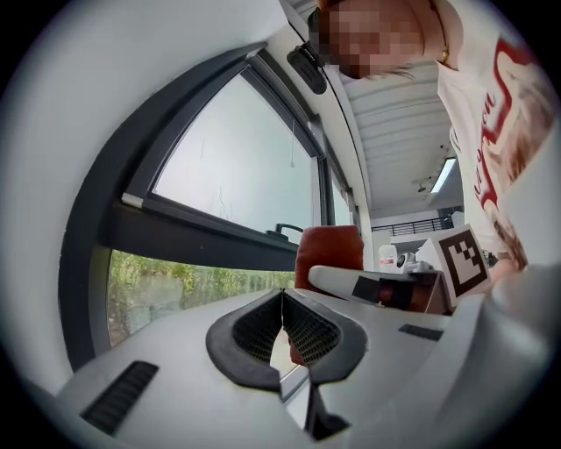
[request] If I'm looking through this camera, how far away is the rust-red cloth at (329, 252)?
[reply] 139mm, roughly.
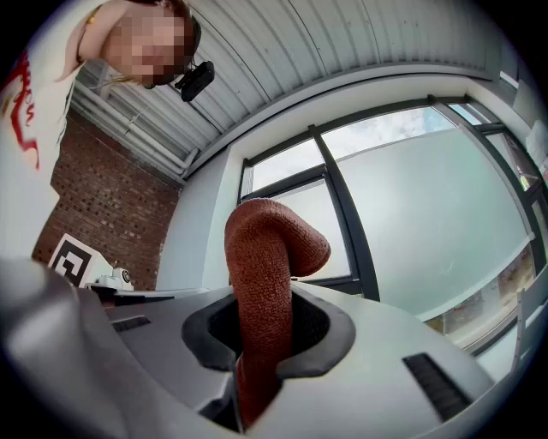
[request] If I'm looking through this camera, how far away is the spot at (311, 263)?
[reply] 87mm, roughly.
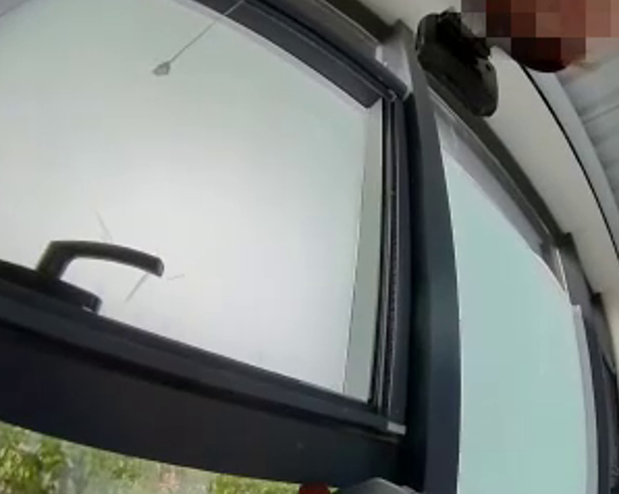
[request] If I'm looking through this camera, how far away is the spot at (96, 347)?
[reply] 209mm, roughly.
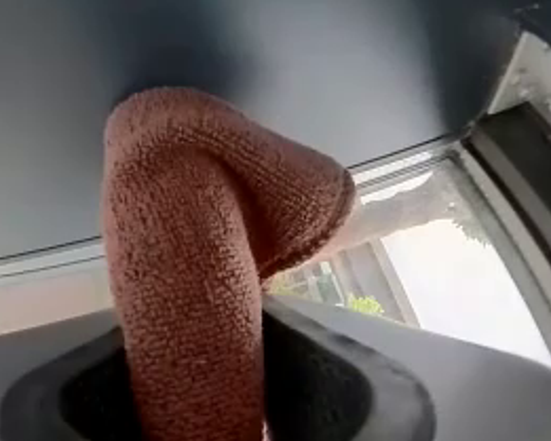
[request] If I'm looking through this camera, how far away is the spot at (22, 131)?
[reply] 81mm, roughly.
